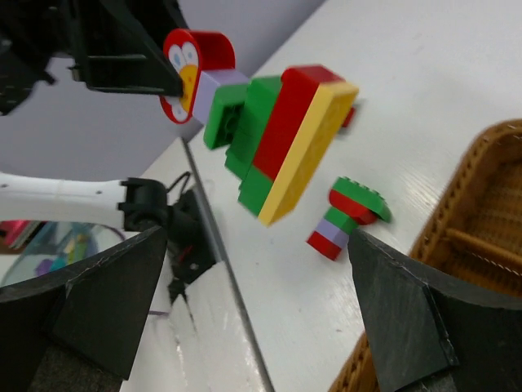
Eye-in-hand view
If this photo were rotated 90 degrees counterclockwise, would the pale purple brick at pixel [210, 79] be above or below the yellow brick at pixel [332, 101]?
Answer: below
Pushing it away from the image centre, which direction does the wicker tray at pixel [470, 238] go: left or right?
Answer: right
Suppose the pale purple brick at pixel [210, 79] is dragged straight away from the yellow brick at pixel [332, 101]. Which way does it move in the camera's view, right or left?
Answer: left
